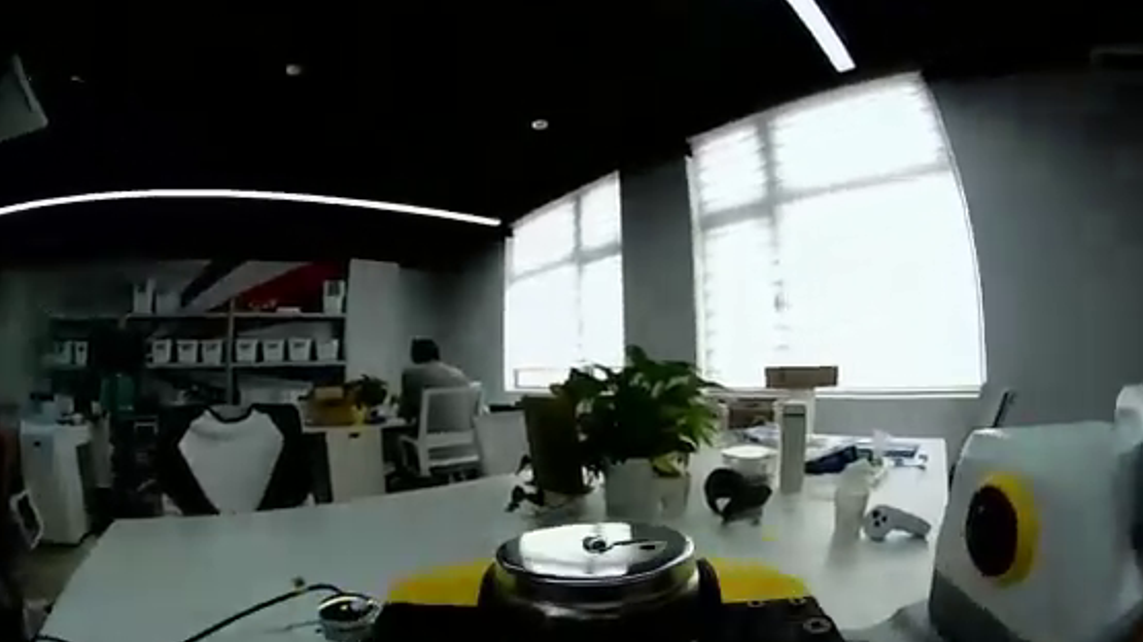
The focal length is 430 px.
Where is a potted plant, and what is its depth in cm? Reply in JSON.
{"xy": [645, 416], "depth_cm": 90.3}
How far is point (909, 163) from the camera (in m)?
1.650
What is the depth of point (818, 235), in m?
2.105
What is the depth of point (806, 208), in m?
2.143
